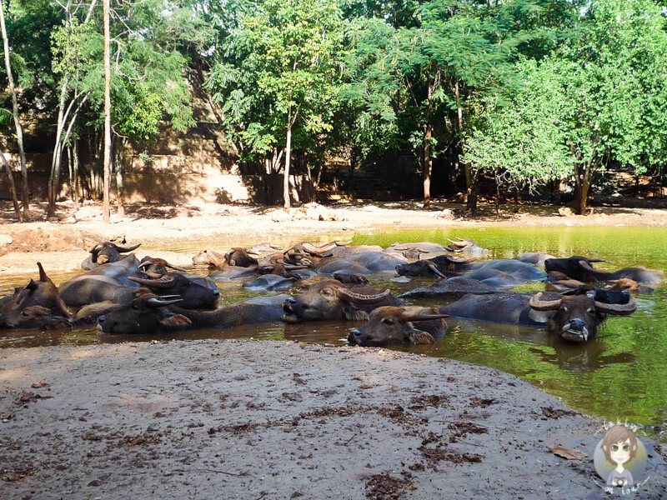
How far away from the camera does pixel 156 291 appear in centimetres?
972

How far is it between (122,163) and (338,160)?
1599 centimetres

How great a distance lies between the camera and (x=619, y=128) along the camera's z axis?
87.6 feet

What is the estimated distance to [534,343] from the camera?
7.70 m

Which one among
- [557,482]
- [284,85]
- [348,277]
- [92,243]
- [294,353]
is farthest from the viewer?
[284,85]

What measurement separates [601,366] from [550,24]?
29189 mm

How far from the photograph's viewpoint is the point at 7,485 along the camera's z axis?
11.8 ft

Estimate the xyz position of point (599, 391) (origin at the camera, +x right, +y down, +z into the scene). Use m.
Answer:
(2.40, 1.27, 5.73)

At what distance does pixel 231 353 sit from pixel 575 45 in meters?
28.0

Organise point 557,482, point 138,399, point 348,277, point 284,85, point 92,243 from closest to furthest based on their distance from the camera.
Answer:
point 557,482, point 138,399, point 348,277, point 92,243, point 284,85

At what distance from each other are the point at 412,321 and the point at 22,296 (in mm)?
5513

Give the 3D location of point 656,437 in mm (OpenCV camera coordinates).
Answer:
(2309, 1343, 4551)

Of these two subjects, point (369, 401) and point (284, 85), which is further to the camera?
point (284, 85)

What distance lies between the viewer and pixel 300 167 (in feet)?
130

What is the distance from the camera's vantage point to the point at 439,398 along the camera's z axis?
5.23m

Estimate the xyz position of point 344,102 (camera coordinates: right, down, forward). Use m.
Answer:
(0.57, -7.39, 31.98)

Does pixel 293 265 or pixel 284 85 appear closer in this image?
pixel 293 265

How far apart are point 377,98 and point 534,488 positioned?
2717cm

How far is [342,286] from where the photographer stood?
9.41 metres

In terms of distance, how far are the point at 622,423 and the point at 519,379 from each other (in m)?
1.30

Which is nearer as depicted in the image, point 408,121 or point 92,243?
point 92,243

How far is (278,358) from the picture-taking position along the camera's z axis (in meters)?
6.64

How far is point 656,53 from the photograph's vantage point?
26.8 m
